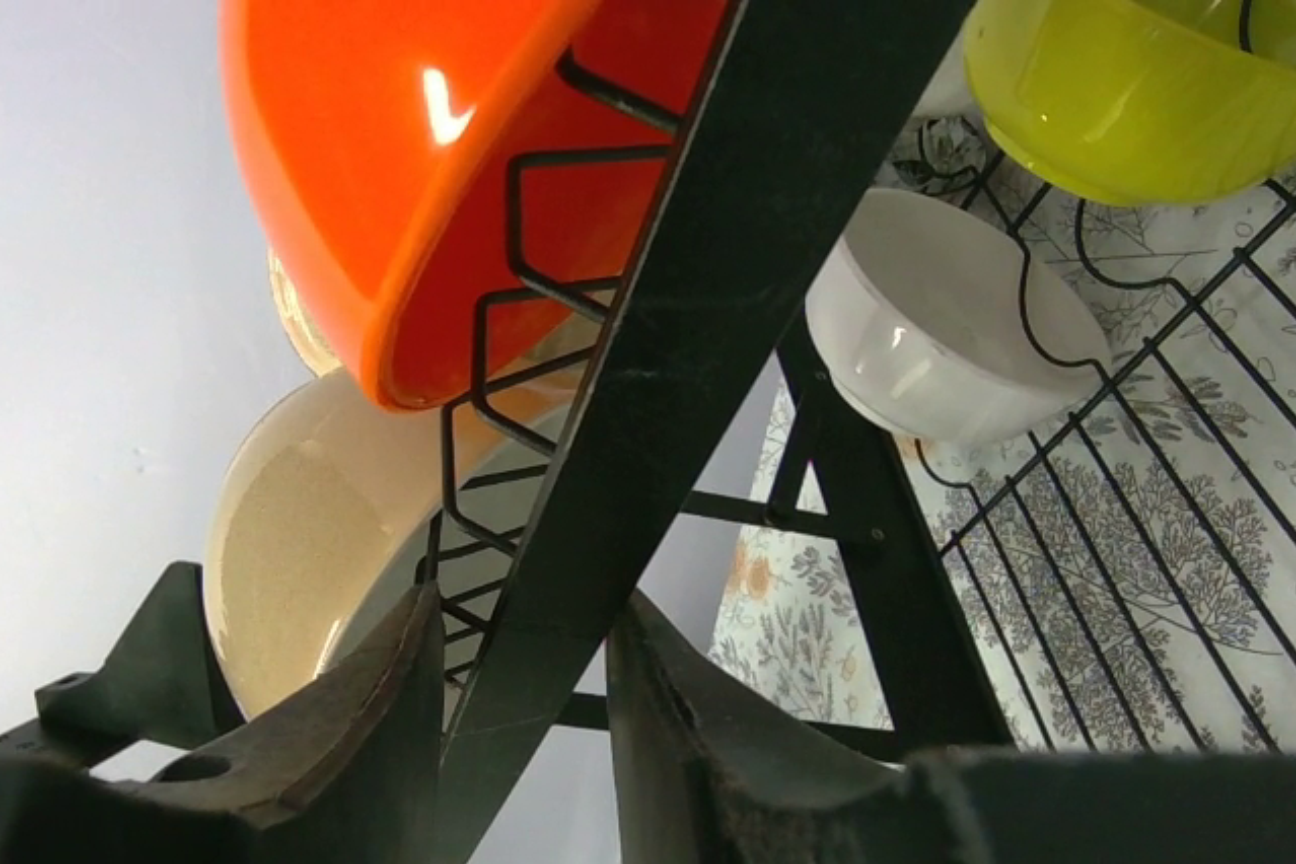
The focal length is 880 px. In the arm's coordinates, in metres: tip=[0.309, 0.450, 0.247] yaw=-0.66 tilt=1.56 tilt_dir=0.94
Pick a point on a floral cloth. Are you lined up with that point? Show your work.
Floral cloth: pixel (1250, 680)
Spot straight below the gripper: right of the image
Gap right in the image ≈ -0.056 m
Gap up in the image ≈ 0.040 m
Image right, in the arm's axes = (cos(yaw), sin(yaw)) = (cos(-0.66), sin(-0.66)) = (0.790, -0.613)
Image up, in the arm's axes = (-sin(yaw), cos(yaw)) = (0.613, 0.790)
Move = gap right · image right + gap up · image up = -0.056 · (0.790, -0.613) + 0.040 · (0.613, 0.790) = (-0.020, 0.066) m
Goal = tip + move = (0.309, 0.450) + (-0.020, 0.066) = (0.289, 0.516) m
Distance to move = √((-0.020)² + 0.066²) = 0.069 m
Lined up (within 0.02 m)? 0.069 ≥ 0.02, so no
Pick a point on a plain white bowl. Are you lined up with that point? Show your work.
Plain white bowl: pixel (946, 376)
Spot straight below the gripper: right of the image
Gap right in the image ≈ -0.038 m
Gap up in the image ≈ 0.131 m
Image right, in the arm's axes = (cos(yaw), sin(yaw)) = (cos(-0.66), sin(-0.66)) = (0.790, -0.613)
Image up, in the arm's axes = (-sin(yaw), cos(yaw)) = (0.613, 0.790)
Move = gap right · image right + gap up · image up = -0.038 · (0.790, -0.613) + 0.131 · (0.613, 0.790) = (0.050, 0.127) m
Goal = tip + move = (0.309, 0.450) + (0.050, 0.127) = (0.359, 0.577) m
Distance to move = √(0.050² + 0.127²) = 0.136 m
Lined up (within 0.02 m)? 0.136 ≥ 0.02, so no
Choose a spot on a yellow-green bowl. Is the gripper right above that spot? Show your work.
Yellow-green bowl: pixel (1148, 116)
Spot straight below the gripper: right of the image
Gap right in the image ≈ 0.048 m (measured in the arm's xy plane; from this camera angle, the point appears left of the landing spot)
Gap up in the image ≈ 0.146 m
Image right, in the arm's axes = (cos(yaw), sin(yaw)) = (cos(-0.66), sin(-0.66)) = (0.790, -0.613)
Image up, in the arm's axes = (-sin(yaw), cos(yaw)) = (0.613, 0.790)
Move = gap right · image right + gap up · image up = 0.048 · (0.790, -0.613) + 0.146 · (0.613, 0.790) = (0.127, 0.086) m
Goal = tip + move = (0.309, 0.450) + (0.127, 0.086) = (0.436, 0.536) m
Distance to move = √(0.127² + 0.086²) = 0.153 m
Lined up (within 0.02 m)? 0.153 ≥ 0.02, so no
